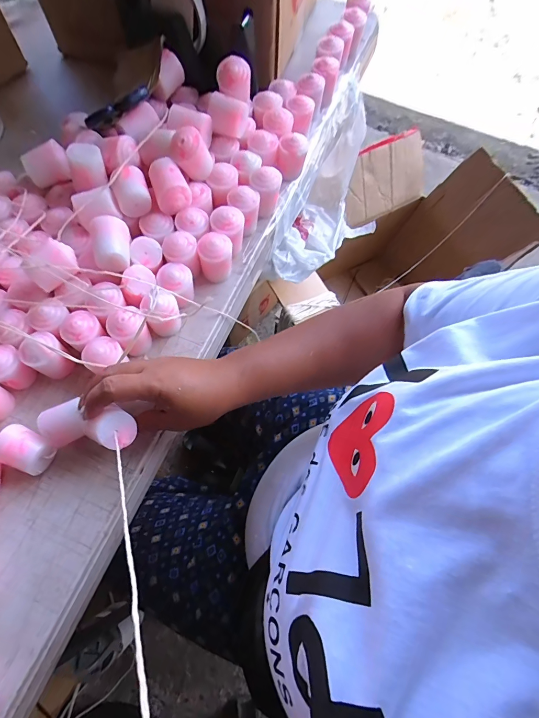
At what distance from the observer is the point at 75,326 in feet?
1.085

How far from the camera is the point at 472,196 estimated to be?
2.770 feet

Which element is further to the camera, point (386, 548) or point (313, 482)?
point (313, 482)

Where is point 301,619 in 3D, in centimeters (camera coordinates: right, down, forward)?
(1.9, 15.5, 18.2)

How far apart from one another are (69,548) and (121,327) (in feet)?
0.699

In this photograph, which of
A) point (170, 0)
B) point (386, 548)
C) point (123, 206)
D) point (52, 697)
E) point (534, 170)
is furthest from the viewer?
point (534, 170)

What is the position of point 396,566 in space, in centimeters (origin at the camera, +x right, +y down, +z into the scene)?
(6.2, 10.3, 15.9)

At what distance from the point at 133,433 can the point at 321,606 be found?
0.233 m

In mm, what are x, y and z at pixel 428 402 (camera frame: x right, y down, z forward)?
(90, 27, 199)

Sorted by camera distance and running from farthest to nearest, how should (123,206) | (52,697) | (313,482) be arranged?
(52,697), (123,206), (313,482)

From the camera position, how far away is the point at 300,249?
55.6 cm

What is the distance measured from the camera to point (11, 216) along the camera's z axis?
0.399m

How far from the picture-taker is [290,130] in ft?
1.565

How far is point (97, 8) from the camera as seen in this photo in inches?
19.15

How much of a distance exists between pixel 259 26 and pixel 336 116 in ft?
0.485

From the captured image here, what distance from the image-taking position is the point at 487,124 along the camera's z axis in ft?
6.899

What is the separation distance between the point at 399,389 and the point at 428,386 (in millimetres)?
20

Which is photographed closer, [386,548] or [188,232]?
[386,548]

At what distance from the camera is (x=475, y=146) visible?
1.702 meters

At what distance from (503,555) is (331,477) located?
107 mm

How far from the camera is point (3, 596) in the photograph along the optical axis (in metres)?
0.257

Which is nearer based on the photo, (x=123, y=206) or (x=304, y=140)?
(x=123, y=206)

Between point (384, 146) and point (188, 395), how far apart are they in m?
0.739
